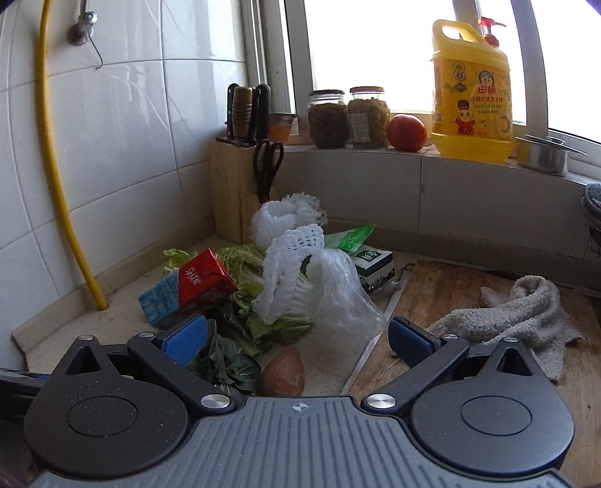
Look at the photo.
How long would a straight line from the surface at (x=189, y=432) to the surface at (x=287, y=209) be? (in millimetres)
367 millimeters.
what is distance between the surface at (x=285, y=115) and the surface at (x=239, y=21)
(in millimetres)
346 millimeters.
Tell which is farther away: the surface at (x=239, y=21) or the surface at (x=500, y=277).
The surface at (x=239, y=21).
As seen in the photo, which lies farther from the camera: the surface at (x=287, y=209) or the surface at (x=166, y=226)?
The surface at (x=166, y=226).
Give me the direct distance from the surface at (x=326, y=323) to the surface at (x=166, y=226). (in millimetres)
413 millimeters.
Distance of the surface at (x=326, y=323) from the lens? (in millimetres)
263 millimeters.
